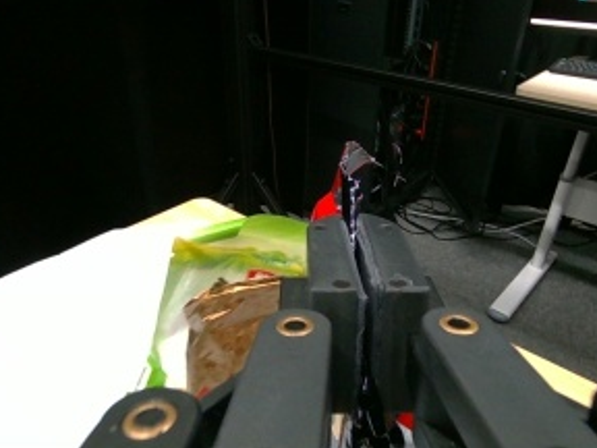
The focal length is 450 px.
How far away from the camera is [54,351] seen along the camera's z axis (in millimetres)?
445

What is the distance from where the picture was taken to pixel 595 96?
1033 mm

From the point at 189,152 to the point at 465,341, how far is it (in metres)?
1.649

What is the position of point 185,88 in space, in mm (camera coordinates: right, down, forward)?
(-377, -456, 1516)

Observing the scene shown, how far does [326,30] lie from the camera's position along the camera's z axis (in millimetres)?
1548

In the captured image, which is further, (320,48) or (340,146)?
(340,146)

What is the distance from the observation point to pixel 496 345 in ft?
0.209

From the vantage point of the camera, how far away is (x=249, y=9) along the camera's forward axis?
1.362 metres

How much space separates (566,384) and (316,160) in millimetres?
1415

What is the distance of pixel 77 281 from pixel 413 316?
541mm

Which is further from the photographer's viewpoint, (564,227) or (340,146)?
(564,227)

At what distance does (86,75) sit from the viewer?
4.041ft

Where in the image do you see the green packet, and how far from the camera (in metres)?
(231, 254), 0.297 metres

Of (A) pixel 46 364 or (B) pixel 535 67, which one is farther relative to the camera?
(B) pixel 535 67

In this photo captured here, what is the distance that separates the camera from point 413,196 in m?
2.132

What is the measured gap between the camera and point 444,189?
2.017 metres

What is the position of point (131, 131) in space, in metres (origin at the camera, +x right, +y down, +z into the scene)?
(-0.519, -0.288, 1.416)
